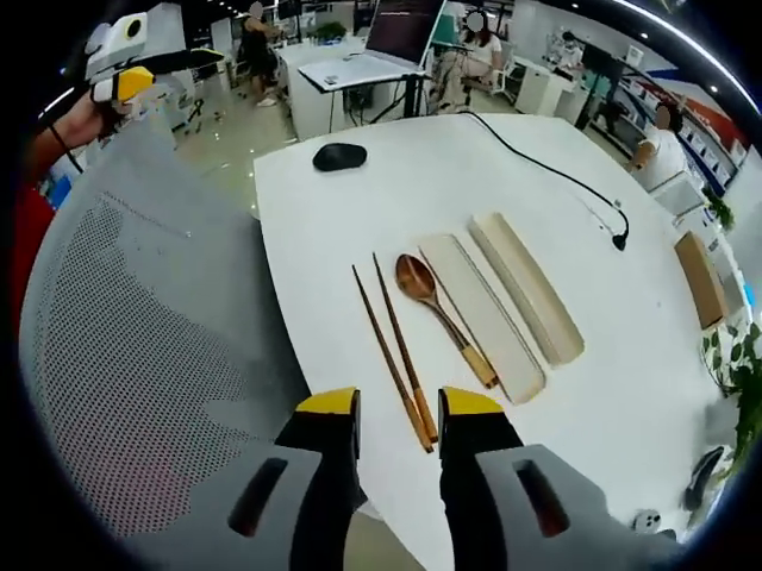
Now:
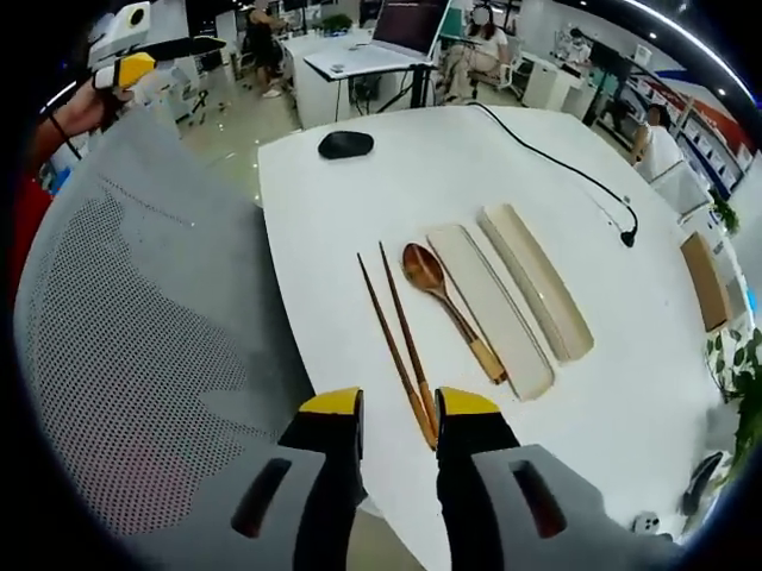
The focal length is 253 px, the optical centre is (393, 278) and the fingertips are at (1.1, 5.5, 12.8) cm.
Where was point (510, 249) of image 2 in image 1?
[500, 257]
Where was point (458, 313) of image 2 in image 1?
[450, 320]
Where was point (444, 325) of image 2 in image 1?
[436, 332]
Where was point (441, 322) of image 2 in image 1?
[433, 330]
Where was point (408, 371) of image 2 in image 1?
[402, 377]
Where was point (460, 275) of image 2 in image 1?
[451, 284]
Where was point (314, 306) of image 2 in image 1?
[311, 315]
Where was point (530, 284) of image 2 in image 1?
[520, 290]
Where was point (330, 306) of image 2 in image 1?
[326, 315]
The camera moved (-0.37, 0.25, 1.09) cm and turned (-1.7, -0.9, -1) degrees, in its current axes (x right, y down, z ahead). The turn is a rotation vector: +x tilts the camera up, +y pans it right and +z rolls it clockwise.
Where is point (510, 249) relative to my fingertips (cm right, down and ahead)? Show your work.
Match in image 1: (500, 257)
Lens distortion: small
Corrected for the turn = (500, 257) rotated by (1.7, 0.9, 1) degrees = (505, 251)
Disparity in x = 505 − 510 = -5 px, too small to triangulate
Depth ≈ 30.1 cm
Right of the camera ≈ 15.1 cm
Down from the camera ≈ -3.8 cm
Offset = (right, down, depth) − fingertips = (15.1, -3.8, 30.1) − (1.1, 5.5, 12.8) = (14.0, -9.3, 17.3) cm
Between the fingers? no
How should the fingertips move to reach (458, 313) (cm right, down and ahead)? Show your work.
Match in image 1: (450, 320)
Lens distortion: small
Corrected for the turn = (450, 320) rotated by (1.7, 0.9, 1) degrees = (453, 313)
Disparity in x = 453 − 458 = -5 px, too small to triangulate
Depth ≈ 26.5 cm
Right of the camera ≈ 7.1 cm
Down from the camera ≈ 3.8 cm
Offset = (right, down, depth) − fingertips = (7.1, 3.8, 26.5) − (1.1, 5.5, 12.8) = (6.0, -1.7, 13.7) cm
Between the fingers? no
